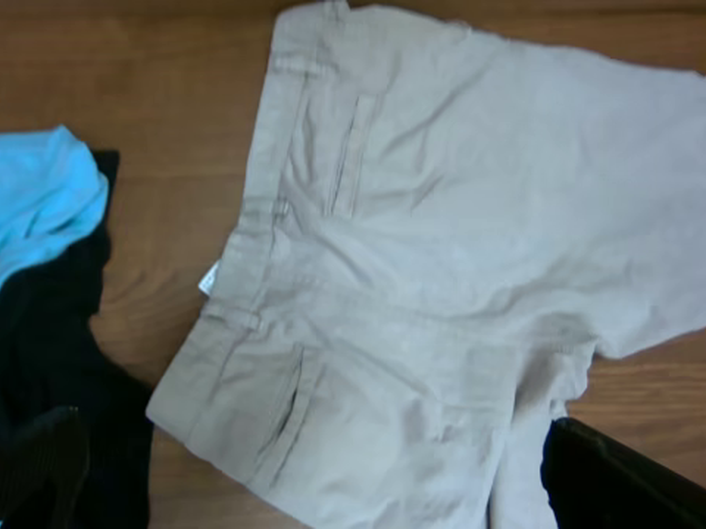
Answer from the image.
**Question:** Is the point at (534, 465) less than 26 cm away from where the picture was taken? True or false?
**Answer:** false

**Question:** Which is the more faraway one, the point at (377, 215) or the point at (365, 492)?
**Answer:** point at (377, 215)

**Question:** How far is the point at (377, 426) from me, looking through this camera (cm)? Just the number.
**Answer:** 40.2

